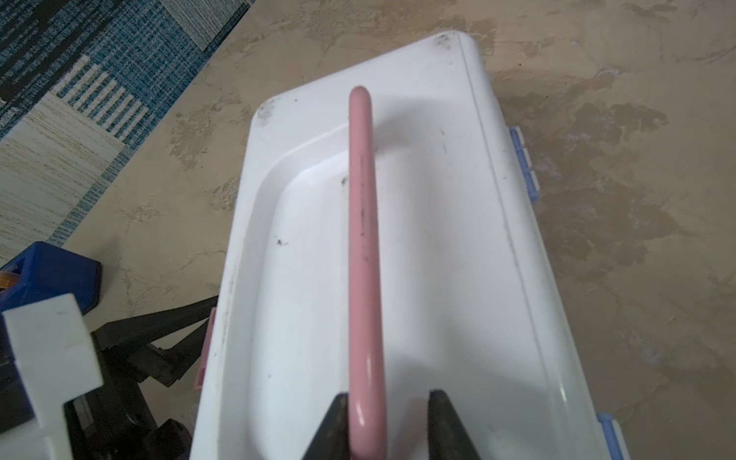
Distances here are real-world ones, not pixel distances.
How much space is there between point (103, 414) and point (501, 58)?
393 millimetres

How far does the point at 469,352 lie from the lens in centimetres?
10.3

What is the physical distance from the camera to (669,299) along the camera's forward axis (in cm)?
18.6

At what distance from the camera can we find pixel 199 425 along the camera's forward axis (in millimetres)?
132

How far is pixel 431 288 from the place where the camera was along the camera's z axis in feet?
0.381

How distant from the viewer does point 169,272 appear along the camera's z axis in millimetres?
379

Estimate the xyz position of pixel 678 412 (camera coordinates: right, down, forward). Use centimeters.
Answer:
(16.6, 9.1, 16.5)

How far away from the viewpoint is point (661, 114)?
9.16 inches

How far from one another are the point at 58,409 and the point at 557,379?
0.596 feet

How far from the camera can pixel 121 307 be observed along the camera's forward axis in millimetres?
385

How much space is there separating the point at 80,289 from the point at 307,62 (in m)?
0.370

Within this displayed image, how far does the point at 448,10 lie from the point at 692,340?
0.379 meters

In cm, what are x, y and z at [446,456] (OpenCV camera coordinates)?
(1.7, 4.5, 7.0)

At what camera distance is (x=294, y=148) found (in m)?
0.177

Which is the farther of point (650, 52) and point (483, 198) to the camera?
point (650, 52)

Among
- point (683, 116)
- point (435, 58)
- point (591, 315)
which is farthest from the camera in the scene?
point (683, 116)

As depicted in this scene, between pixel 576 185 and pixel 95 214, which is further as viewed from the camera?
pixel 95 214

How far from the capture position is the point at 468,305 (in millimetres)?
109

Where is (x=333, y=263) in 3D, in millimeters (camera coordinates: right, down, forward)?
(-15, 14, 152)

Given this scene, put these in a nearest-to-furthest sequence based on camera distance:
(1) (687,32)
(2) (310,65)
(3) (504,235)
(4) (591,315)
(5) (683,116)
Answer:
(3) (504,235) → (4) (591,315) → (5) (683,116) → (1) (687,32) → (2) (310,65)

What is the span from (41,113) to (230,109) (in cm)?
26.6

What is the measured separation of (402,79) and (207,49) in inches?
24.57

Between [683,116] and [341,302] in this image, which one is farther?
[683,116]
